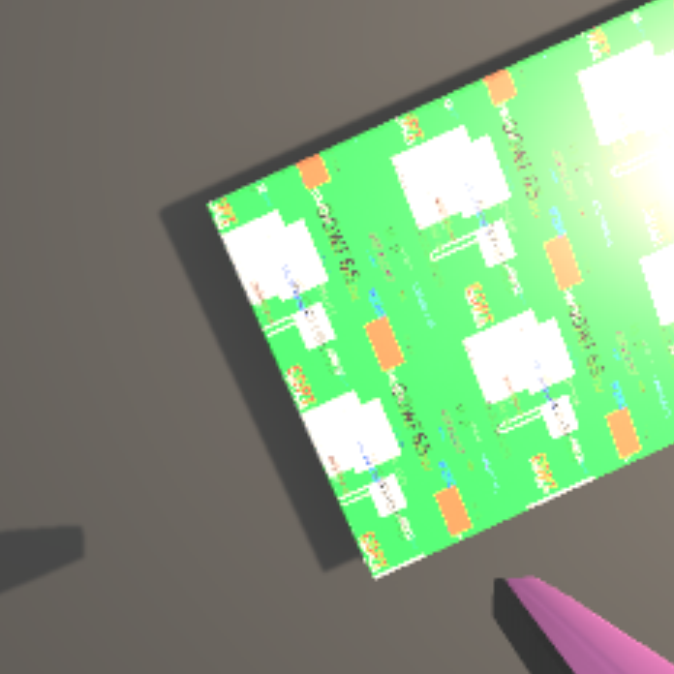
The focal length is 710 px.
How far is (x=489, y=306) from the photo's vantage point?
0.22m

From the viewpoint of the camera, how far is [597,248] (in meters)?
0.22

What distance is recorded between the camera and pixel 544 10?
0.22 metres

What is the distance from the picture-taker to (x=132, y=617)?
0.22m

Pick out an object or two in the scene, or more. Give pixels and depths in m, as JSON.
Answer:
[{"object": "book", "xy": [573, 260], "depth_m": 0.219}]

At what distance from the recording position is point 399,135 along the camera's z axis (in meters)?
0.20

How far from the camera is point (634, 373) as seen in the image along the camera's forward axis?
0.757ft

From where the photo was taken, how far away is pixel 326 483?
0.23 metres
